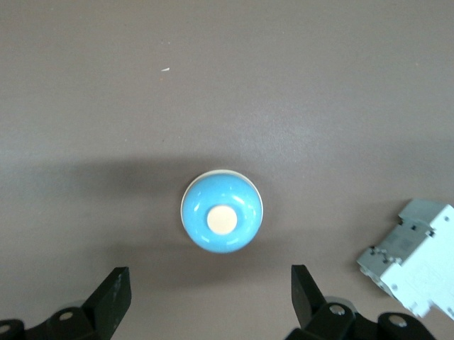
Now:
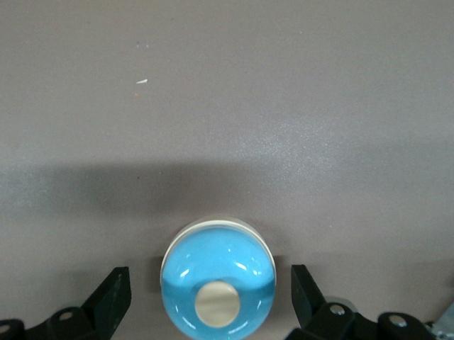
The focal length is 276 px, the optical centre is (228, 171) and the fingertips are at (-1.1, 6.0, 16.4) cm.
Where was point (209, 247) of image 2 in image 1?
[215, 185]
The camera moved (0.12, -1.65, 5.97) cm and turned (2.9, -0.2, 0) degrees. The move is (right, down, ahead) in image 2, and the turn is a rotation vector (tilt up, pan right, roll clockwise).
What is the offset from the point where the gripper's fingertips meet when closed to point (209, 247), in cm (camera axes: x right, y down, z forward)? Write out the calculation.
Match in image 1: (215, 185)
Lens distortion: small
Corrected for the turn = (215, 185) rotated by (-2.9, 0.2, 0) degrees = (216, 199)
Disparity in y = 199 - 247 = -48 px
Pixels from centre = 199 - 171 = 28 px
Depth = (focal length × move down - pixels from centre × move ahead) / disparity = (276 × (-1.65) - 28 × 5.97) / (-48) = (-455.4 - 167.16) / (-48) = -622.56 / (-48) = 13.0 cm
Right of the camera = (x - centre x) × depth / focal length = (209 - 228) × 13.0 / 276 = -0.9 cm
Down from the camera = (y - centre y) × depth / focal length = (247 - 171) × 13.0 / 276 = 3.6 cm
From the fingertips = (right, down, depth) - fingertips = (-0.9, 3.6, 13.0) - (-1.1, 6.0, 16.4) = (0.2, -2.4, -3.4) cm
Between the fingers? no
